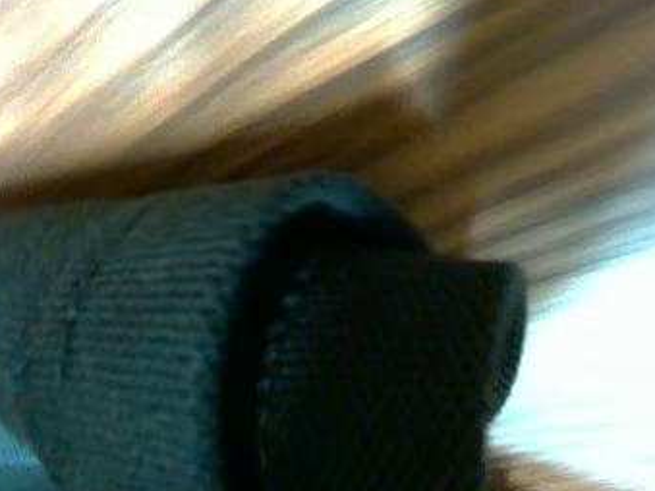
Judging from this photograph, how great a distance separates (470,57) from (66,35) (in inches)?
1.69

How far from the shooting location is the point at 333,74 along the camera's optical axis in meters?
0.062

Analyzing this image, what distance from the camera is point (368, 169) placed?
6.9 cm

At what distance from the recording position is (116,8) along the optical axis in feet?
0.209

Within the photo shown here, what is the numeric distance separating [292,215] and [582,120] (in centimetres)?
2.9

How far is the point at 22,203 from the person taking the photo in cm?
8.7

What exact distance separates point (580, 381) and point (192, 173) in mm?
57

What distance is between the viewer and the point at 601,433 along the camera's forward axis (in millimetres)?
90

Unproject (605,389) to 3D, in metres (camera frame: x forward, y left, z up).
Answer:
(0.083, -0.037, -0.019)

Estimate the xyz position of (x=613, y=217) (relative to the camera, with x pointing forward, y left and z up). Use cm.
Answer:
(6.5, -3.0, 0.3)

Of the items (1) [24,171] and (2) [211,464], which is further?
(1) [24,171]

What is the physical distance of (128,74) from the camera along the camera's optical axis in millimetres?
69

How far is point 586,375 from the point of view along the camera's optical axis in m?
0.082

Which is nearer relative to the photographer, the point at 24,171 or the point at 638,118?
the point at 638,118

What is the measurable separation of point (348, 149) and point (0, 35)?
0.133ft

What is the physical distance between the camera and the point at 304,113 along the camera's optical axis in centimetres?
6.6

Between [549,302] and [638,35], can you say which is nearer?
[638,35]

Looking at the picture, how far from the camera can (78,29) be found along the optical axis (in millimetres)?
67

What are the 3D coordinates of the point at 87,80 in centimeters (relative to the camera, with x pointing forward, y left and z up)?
(7.1, 2.7, 1.9)
